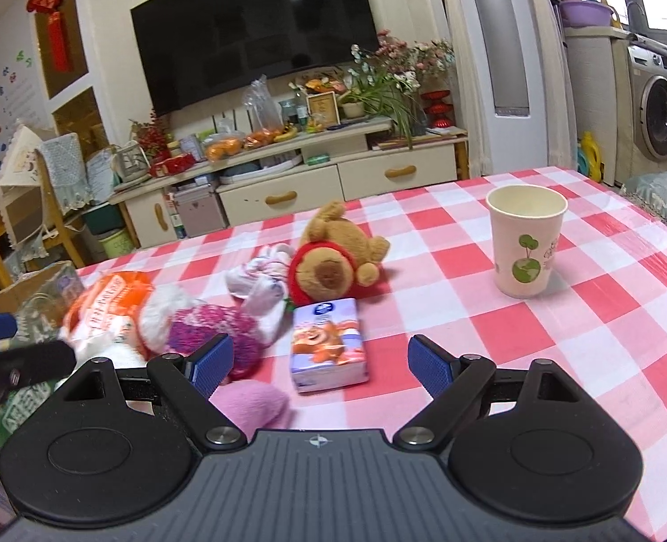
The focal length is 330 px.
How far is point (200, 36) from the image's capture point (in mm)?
1189

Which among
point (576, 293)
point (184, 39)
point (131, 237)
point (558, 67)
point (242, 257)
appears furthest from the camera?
point (131, 237)

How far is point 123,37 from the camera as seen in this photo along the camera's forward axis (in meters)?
1.163

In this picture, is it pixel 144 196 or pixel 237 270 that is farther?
pixel 144 196

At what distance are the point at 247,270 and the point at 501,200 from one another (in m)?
0.228

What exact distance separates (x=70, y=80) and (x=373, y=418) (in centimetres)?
222.6

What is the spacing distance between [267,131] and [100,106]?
3.565ft

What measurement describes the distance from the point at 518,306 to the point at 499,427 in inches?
8.72

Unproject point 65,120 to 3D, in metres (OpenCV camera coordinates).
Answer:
(-1.668, -0.926, 1.395)

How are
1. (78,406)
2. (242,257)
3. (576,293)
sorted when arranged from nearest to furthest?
(78,406) → (576,293) → (242,257)

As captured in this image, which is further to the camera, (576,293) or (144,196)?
(144,196)

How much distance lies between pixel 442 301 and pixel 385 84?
4.311 ft

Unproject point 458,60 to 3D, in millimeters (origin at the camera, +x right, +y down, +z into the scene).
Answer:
(539, -876, 1115)

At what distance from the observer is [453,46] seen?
43.63 inches

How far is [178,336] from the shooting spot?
0.725 feet

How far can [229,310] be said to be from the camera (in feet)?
0.778

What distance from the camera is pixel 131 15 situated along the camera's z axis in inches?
43.56

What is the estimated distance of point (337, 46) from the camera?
4.136 ft

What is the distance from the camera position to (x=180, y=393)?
0.067 meters

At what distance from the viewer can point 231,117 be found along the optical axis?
57.68 inches

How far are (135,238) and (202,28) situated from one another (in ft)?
3.651

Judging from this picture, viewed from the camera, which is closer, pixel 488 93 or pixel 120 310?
pixel 120 310

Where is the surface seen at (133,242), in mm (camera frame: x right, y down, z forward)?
(-1046, -143, 1506)
